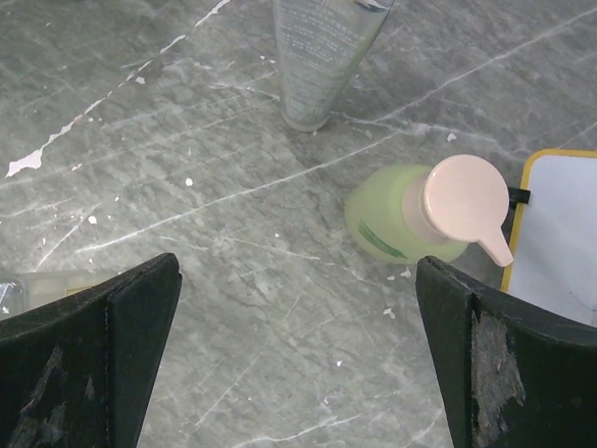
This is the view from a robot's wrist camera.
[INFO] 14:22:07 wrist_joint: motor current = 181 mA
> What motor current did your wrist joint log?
181 mA
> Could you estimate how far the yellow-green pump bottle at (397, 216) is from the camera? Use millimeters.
257 mm
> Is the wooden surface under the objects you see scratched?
The surface doesn't look wooden; it's grey with pale, marble-like veins.
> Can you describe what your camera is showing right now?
I see a grey marble-like surface between my two dark gripper fingers, with a pale green pump bottle, a translucent tapered tube, a clear container partly in view on the left and a white item with a yellow edge on the right.
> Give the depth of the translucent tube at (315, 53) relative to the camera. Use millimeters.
264 mm
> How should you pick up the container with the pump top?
Grip it around its body and avoid pressing down on the pump, so nothing squirts out.
